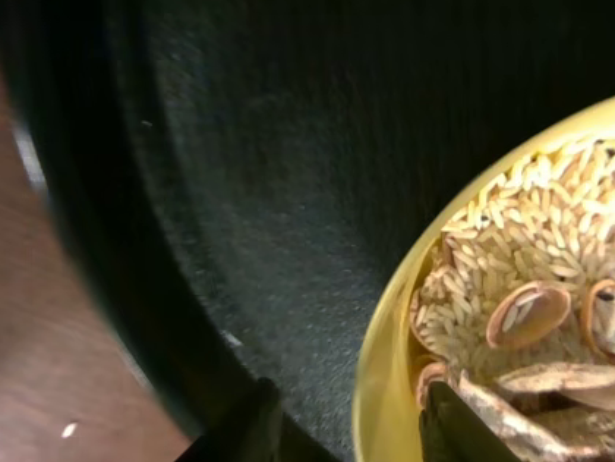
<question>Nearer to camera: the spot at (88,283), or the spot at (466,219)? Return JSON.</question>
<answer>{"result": "spot at (466,219)"}</answer>
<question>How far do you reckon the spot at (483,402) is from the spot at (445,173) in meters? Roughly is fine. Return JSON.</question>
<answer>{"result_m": 0.06}</answer>
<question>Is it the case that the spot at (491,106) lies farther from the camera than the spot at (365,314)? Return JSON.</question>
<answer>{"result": false}</answer>
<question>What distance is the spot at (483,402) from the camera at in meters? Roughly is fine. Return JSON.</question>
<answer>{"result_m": 0.10}</answer>
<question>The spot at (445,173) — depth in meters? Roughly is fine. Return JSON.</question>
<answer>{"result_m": 0.12}</answer>
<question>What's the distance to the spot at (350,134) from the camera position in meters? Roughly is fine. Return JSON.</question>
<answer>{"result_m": 0.12}</answer>
